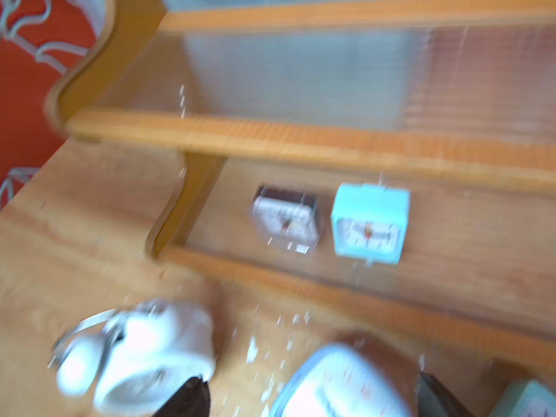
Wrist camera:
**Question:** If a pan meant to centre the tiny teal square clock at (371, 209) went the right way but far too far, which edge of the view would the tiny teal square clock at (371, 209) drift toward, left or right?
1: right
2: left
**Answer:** 2

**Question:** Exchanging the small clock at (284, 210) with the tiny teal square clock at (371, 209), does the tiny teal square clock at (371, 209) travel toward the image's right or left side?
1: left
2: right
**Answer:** 1

